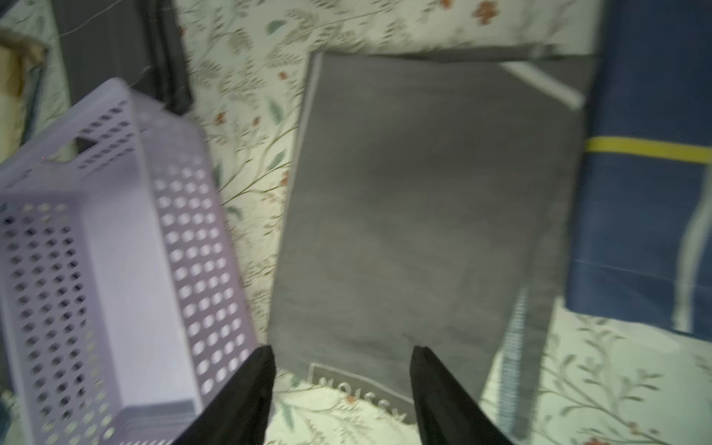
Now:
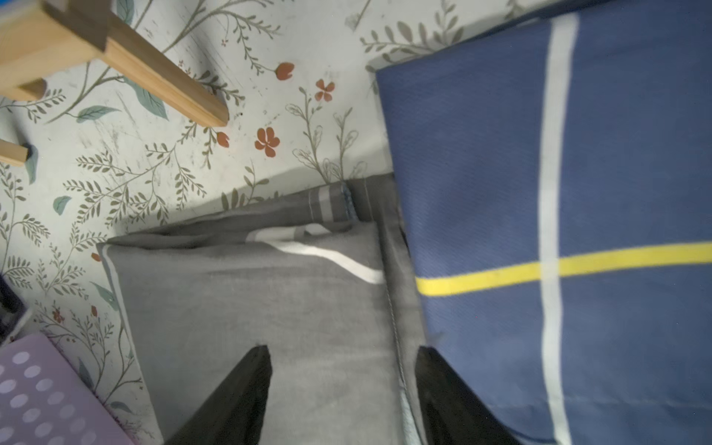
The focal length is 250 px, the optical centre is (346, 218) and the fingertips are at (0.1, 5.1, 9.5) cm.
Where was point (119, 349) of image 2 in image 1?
[262, 159]
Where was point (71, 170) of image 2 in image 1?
[300, 1]
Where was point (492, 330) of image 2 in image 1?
[652, 198]
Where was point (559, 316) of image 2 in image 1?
out of view
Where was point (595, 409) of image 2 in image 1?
out of view
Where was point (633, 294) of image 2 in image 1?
out of view
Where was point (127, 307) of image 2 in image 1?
[314, 107]
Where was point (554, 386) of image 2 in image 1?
[689, 270]
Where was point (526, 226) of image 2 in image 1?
out of view
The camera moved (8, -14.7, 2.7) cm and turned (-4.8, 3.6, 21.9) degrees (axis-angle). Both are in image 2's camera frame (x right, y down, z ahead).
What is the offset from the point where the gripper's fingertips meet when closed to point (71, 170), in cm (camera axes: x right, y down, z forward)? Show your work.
Match in image 1: (300, 1)
Lens distortion: small, but non-square pixels can throw off triangulation
Depth by eye ~ 19.4 cm
Right of the camera ~ -21.4 cm
Down from the camera ~ -3.5 cm
Offset = (right, down, depth) - fingertips = (-21.4, -3.5, 19.4) - (0.1, 5.1, 9.5) = (-21.5, -8.6, 9.9) cm
Between the fingers? no
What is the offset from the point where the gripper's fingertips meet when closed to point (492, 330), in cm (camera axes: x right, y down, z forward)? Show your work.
Match in image 1: (652, 198)
Lens distortion: small
Without the rotation = (652, 198) rotated by (4.8, -3.6, -21.9) degrees = (592, 74)
Shift in y = 74 - 330 = -256 px
Pixels from centre = 74 - 218 = -144 px
Depth = (focal length * move down - pixels from centre * move ahead) / shift = (250 * (-14.7) - (-144) * 2.7) / (-256) = (-3675 - (-388.8)) / (-256) = -3286.2 / (-256) = 12.8 cm
Right of the camera ~ 7.5 cm
Down from the camera ~ 5.4 cm
Offset = (right, down, depth) - fingertips = (7.5, 5.4, 12.8) - (0.1, 5.1, 9.5) = (7.4, 0.3, 3.3) cm
Between the fingers? no
